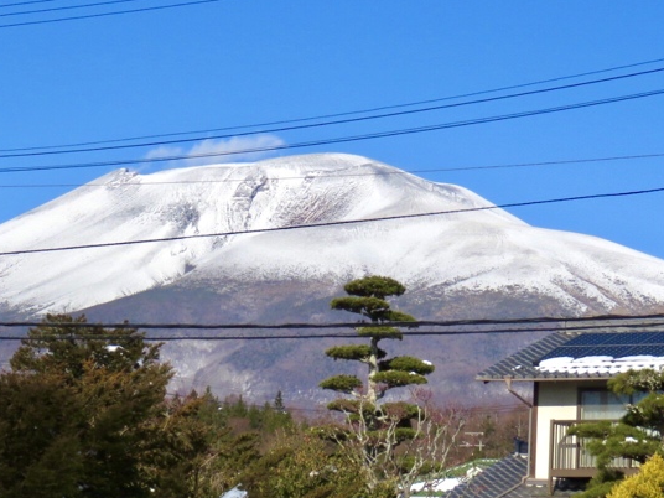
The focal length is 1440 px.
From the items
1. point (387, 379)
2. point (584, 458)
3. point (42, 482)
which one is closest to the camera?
point (42, 482)

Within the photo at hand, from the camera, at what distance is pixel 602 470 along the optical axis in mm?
27383

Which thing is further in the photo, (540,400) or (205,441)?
(540,400)

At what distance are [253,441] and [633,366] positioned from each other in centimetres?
1391

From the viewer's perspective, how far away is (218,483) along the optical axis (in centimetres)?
1717

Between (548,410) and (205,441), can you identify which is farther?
(548,410)

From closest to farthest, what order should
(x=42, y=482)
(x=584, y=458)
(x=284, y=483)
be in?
1. (x=42, y=482)
2. (x=284, y=483)
3. (x=584, y=458)

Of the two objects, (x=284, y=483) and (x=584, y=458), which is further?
(x=584, y=458)

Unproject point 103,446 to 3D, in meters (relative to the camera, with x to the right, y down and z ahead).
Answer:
(-2.17, 1.87, 13.72)

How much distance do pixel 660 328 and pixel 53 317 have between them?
22621 millimetres

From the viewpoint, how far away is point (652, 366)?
31.4 meters

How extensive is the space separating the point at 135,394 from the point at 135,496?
1.00m

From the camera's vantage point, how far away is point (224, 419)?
5931 cm

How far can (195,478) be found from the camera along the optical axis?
16.7 meters

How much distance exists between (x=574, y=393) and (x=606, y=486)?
618 centimetres

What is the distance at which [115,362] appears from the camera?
816 inches

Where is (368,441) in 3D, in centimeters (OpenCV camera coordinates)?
(88, 462, 3481)

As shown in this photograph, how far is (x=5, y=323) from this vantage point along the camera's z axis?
2676 cm

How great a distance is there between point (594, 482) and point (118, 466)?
50.3 feet

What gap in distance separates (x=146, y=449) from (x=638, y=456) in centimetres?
1418

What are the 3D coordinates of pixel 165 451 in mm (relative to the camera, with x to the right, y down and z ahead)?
(-1809, 2196, 15715)

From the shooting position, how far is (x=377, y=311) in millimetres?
39796

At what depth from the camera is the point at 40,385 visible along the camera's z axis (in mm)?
13780
